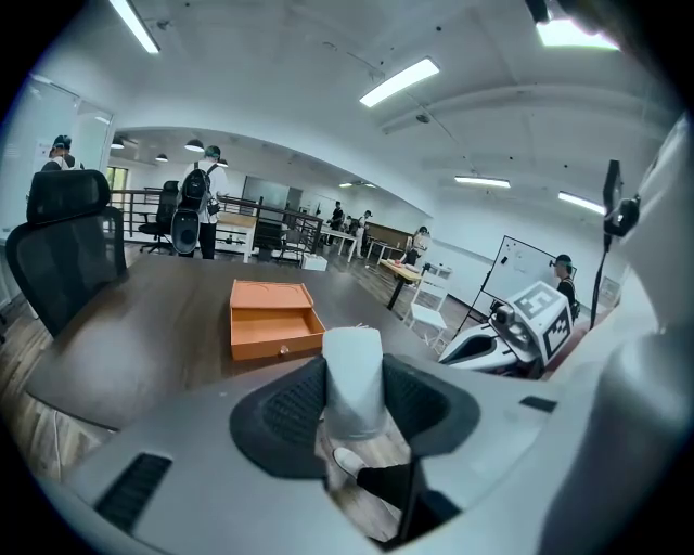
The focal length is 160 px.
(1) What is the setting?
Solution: It is a bright indoor office or workshop with a wooden floor, desks and ceiling lights.
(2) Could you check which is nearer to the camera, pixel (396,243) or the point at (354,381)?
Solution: The point at (354,381).
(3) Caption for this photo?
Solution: A gripper's wide-angle view of an open orange box on a dark table, with people working in the room behind.
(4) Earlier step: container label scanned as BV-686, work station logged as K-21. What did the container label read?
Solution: The container label read BV-686.
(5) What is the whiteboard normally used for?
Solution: It is used for writing or drawing notes with erasable markers.
